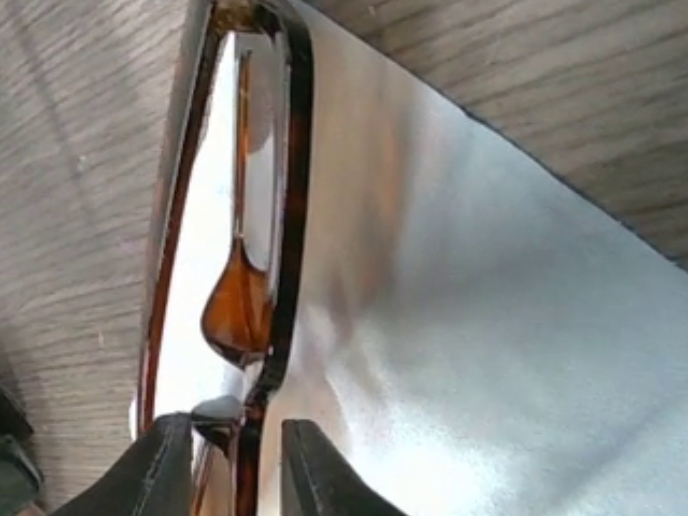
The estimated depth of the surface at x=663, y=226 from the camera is 118 millimeters.
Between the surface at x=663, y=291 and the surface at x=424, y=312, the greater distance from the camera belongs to the surface at x=424, y=312.
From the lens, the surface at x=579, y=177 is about 123 millimeters away.
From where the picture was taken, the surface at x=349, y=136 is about 146 millimeters away.
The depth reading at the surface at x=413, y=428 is 157 millimeters.
